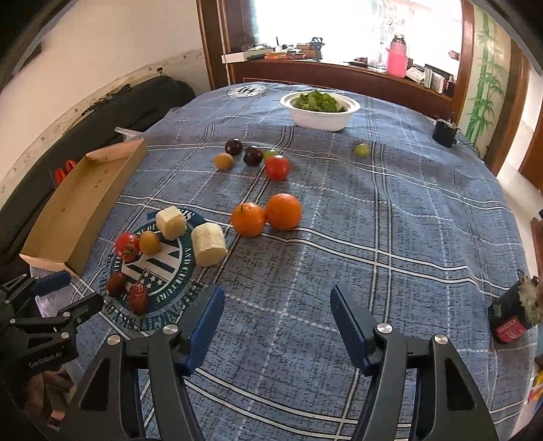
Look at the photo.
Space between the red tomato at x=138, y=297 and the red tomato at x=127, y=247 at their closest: 39 millimeters
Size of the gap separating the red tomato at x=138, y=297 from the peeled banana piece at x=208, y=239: 58 millimeters
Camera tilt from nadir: 42°
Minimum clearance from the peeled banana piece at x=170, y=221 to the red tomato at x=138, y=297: 57 millimeters
